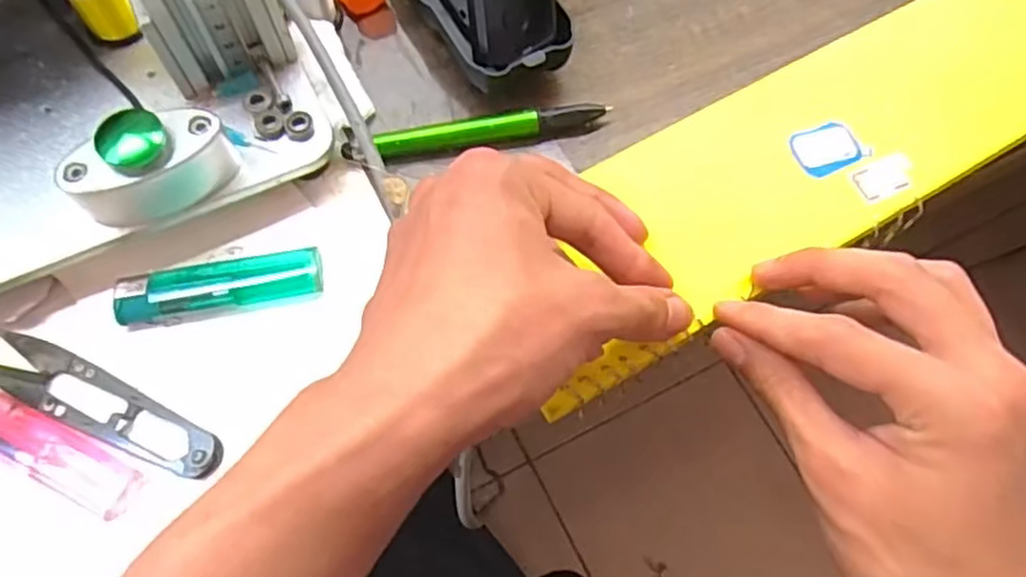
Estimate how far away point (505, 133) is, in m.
0.30
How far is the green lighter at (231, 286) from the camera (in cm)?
27.9
